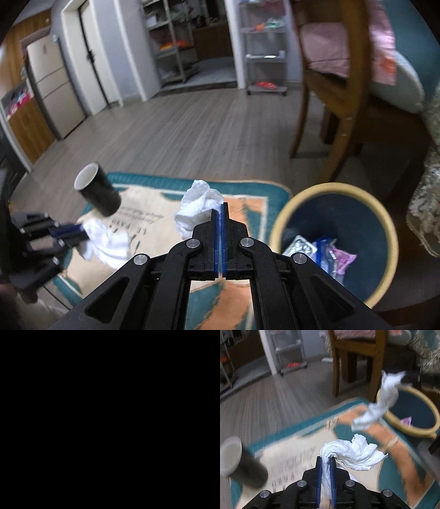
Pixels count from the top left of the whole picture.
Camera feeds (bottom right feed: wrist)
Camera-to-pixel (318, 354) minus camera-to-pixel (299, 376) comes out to 34 centimetres.
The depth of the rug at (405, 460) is 24 centimetres.
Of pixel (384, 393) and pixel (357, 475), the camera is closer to pixel (384, 393).
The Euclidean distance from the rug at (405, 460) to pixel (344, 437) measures 18 centimetres.
